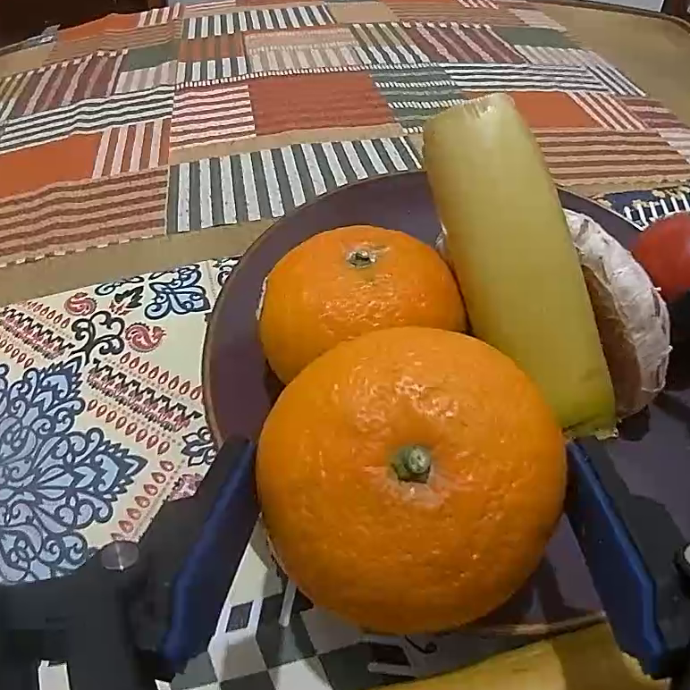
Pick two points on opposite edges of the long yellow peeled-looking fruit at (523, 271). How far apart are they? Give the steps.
Real span ≈ 3.6 cm
Endpoints: (461, 292), (576, 255)
Apparent span = √((576 - 461)² + (292 - 255)²) = 121 px
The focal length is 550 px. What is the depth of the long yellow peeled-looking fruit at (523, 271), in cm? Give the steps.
Distance = focal length × real span / apparent span = 550 × 3.6 / 121 = 16.4 cm
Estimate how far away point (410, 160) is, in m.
0.634
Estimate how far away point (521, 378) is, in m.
0.108
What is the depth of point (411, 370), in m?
0.101
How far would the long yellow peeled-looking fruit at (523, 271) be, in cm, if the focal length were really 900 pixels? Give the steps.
Distance = focal length × real span / apparent span = 900 × 3.6 / 121 = 26.8 cm
